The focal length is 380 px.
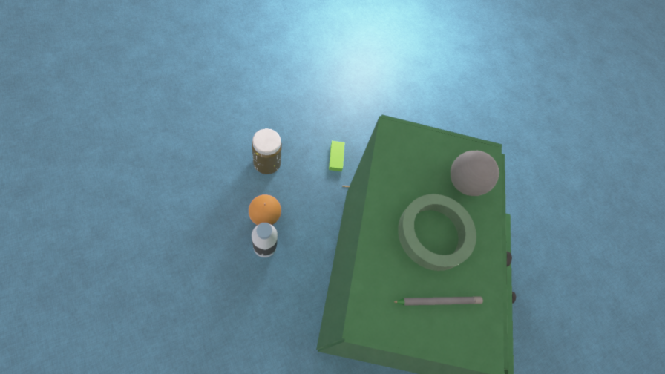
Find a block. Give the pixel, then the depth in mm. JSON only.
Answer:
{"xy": [336, 156], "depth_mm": 939}

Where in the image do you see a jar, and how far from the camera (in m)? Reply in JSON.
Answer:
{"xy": [266, 151], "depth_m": 0.816}

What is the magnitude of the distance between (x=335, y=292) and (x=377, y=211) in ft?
0.635

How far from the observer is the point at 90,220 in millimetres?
805

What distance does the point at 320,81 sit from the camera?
1.051 m

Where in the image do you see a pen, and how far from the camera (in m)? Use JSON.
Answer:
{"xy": [440, 300], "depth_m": 0.510}

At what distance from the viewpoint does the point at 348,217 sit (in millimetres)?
745

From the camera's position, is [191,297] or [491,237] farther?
[191,297]

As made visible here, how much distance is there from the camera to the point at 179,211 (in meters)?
0.840

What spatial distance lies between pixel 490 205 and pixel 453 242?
0.302 feet

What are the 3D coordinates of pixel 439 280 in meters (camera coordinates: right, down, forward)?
(0.148, 0.130, 0.532)

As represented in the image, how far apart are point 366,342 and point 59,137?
83.3cm

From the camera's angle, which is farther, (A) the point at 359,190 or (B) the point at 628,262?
(B) the point at 628,262

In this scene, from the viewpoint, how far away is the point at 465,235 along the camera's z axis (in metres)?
0.541

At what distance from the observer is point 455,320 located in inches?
20.13

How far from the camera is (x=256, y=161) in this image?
863 mm

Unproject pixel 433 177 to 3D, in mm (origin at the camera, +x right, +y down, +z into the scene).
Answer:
(158, -15, 602)

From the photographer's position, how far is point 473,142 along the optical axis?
0.644 metres

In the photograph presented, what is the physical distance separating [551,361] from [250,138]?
0.840m

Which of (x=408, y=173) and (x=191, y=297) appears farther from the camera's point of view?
(x=191, y=297)

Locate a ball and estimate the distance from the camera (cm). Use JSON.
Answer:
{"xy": [474, 173], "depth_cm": 54.3}
